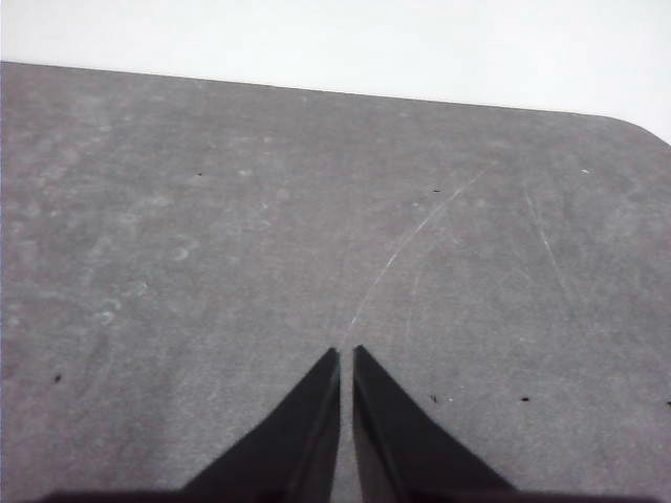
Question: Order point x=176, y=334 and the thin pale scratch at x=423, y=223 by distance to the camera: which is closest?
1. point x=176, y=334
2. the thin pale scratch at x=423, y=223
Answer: 1

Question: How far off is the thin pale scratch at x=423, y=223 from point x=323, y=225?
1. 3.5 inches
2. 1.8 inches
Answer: 1

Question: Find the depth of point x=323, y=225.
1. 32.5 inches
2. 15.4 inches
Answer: 2

